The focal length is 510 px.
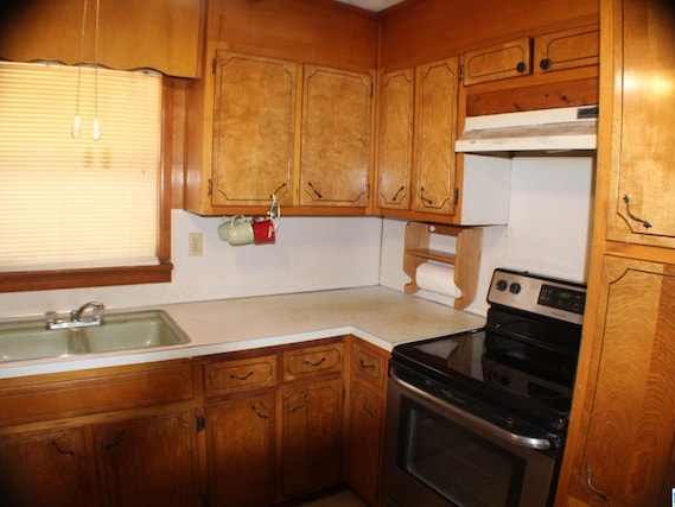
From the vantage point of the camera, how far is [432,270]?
2443 mm

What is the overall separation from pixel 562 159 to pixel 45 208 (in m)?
2.08

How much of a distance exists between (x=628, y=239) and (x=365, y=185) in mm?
1367

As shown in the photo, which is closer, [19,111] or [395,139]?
[19,111]

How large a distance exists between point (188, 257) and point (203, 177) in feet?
1.51

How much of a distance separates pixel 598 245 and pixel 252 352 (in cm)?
127

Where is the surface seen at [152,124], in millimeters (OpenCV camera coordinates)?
(-813, -568, 2257)

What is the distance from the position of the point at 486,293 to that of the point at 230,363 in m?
1.16

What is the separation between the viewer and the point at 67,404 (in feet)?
5.51

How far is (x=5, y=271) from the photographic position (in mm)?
2041

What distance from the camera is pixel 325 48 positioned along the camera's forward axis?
7.59 feet

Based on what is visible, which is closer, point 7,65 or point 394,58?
point 7,65

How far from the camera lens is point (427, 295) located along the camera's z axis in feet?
8.64

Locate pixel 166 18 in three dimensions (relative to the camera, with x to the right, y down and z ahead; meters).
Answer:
(-0.66, -0.91, 1.98)

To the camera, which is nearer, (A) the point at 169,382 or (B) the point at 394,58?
(A) the point at 169,382

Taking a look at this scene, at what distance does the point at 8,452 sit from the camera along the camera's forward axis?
5.26 feet

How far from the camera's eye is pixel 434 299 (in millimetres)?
2585

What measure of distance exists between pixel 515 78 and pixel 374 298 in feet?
4.19

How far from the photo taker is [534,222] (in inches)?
82.9

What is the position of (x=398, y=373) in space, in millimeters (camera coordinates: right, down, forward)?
(226, 447, 1910)

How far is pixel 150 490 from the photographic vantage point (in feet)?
6.07
